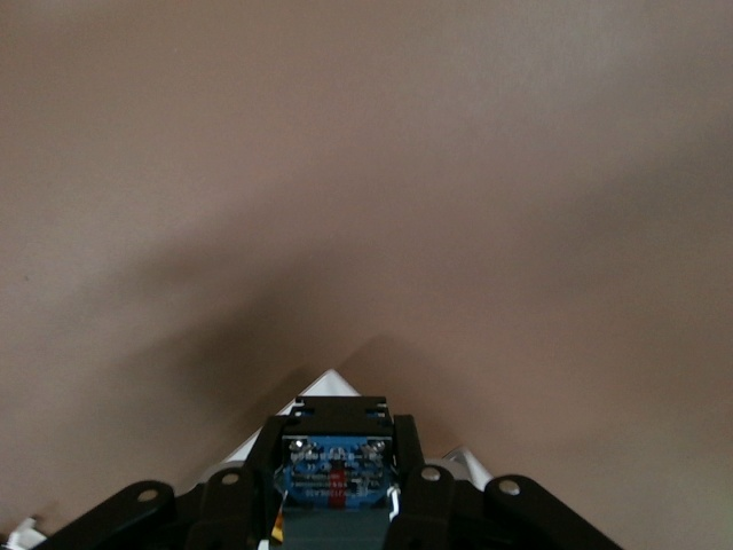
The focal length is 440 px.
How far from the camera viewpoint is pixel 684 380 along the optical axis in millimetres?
479

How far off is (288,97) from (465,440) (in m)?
0.412

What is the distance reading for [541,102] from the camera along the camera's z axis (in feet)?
1.363

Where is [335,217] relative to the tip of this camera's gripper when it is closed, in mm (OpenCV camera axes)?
(-24, -120, 284)

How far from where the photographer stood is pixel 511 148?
0.427 metres

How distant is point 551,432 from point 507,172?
0.967ft

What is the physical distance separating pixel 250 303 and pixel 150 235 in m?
0.124

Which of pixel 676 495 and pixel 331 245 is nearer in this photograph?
pixel 331 245

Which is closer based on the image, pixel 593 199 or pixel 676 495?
pixel 593 199

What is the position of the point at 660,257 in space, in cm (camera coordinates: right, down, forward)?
(29.6, -2.0, 44.7)

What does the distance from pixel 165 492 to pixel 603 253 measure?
452 mm

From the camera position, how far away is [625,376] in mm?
479

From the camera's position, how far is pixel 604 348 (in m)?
0.472

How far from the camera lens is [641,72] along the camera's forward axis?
406 millimetres

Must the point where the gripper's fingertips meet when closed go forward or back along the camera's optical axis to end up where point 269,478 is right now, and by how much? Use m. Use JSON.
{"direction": "back", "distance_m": 0.037}

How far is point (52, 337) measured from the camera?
1.607ft

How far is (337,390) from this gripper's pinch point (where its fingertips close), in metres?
0.234

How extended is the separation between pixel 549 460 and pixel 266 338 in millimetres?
351

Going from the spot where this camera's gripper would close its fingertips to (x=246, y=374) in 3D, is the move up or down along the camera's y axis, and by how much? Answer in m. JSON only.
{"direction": "down", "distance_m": 0.048}

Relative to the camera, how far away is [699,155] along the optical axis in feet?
1.384

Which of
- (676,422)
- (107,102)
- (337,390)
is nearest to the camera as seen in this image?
(337,390)

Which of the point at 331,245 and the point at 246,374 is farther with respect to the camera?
the point at 246,374

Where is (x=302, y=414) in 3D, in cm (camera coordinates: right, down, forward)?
(-2.2, 4.6, 14.7)

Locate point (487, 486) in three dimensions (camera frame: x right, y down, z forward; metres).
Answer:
(0.030, 0.053, 0.111)

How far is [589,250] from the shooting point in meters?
0.448

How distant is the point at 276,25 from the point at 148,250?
257 millimetres

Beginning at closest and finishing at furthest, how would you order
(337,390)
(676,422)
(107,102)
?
(337,390) → (107,102) → (676,422)
